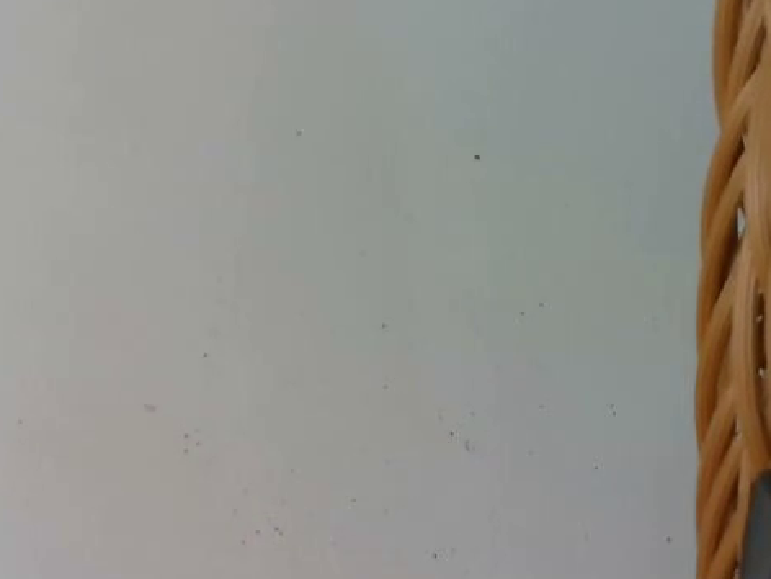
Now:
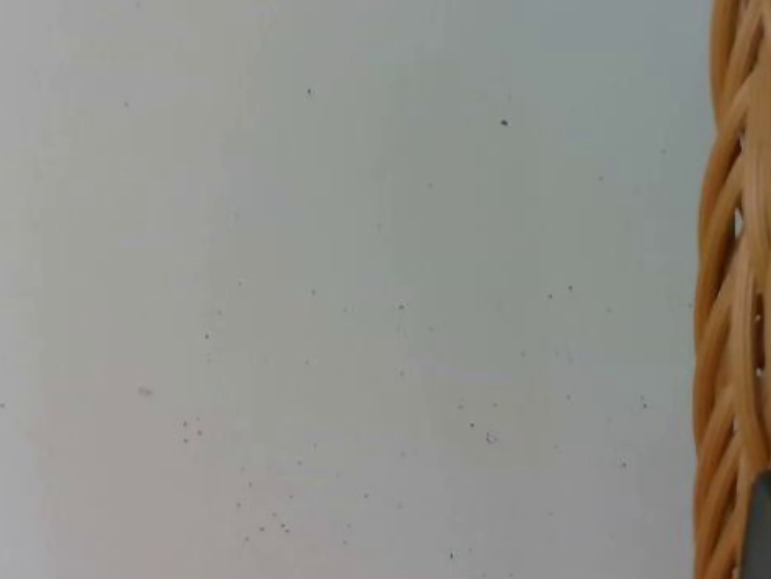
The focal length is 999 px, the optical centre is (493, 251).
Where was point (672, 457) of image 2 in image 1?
[643, 461]
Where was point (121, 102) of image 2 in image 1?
[123, 141]
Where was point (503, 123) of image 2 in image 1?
[475, 153]
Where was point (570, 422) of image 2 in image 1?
[545, 430]
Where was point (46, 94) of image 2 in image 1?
[55, 135]
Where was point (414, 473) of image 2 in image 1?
[399, 479]
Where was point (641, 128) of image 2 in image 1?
[604, 155]
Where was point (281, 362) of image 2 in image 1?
[273, 377]
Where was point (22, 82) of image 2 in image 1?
[33, 126]
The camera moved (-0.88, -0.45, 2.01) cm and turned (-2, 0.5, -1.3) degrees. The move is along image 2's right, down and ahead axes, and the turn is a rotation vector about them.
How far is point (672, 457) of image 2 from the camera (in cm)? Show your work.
Match in image 1: (643, 461)
Lens distortion: small
Without the rotation = (643, 461) rotated by (2, -0.5, 1.3) degrees = (629, 428)
Disparity in x = 629 − 672 = -43 px
Pixels from centre = 629 − 493 = 136 px
Depth = (focal length × move right − pixels from centre × move ahead) ÷ disparity = (999 × (-0.88) − 136 × 2.01) ÷ (-43) = (-879.12 − 273.36) ÷ (-43) = -1152.48 ÷ (-43) = 26.8 cm
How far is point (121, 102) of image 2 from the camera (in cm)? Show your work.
Match in image 1: (123, 141)
Lens distortion: small
Without the rotation = (123, 141) rotated by (2, -0.5, 1.3) degrees = (114, 97)
Disparity in x = 114 − 121 = -7 px, too small to triangulate
Depth by eye ≈ 22.1 cm
